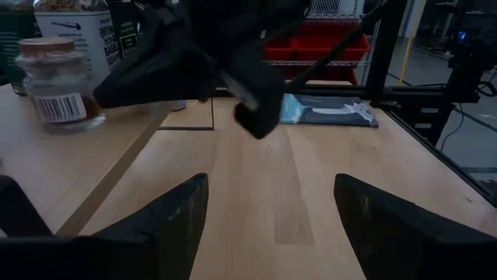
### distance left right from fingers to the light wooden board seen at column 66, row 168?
11.4 centimetres to the left

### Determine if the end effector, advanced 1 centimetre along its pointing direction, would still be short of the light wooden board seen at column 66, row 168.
Yes

